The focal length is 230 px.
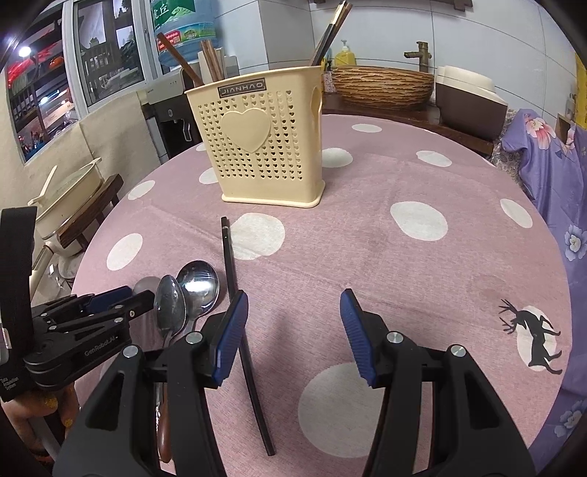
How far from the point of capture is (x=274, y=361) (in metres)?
0.139

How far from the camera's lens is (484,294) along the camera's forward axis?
14.3 centimetres

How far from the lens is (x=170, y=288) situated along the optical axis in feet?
0.551

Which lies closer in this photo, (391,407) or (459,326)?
(391,407)

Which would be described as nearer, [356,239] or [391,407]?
[391,407]

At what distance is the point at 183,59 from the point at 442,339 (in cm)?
33.7

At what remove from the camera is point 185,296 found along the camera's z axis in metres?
0.169

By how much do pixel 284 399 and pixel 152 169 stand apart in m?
1.106

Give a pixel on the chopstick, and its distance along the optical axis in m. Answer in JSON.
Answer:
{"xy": [230, 268], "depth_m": 0.200}

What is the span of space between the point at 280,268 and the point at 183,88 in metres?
0.757

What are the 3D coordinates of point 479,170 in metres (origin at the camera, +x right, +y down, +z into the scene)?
(0.337, -0.121, 0.293)

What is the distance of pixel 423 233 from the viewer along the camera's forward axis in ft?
0.677

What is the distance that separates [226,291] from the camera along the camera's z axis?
0.187 m

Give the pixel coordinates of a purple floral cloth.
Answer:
(550, 172)

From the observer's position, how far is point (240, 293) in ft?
0.375

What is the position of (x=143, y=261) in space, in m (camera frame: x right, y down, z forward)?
(-0.181, 0.029, 0.227)

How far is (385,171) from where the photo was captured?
301 millimetres

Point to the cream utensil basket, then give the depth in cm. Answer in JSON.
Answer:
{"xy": [265, 143], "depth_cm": 21.6}

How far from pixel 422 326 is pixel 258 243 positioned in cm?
16.8

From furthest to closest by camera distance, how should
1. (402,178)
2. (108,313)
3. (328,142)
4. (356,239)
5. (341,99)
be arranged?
(341,99) > (328,142) > (402,178) > (356,239) > (108,313)
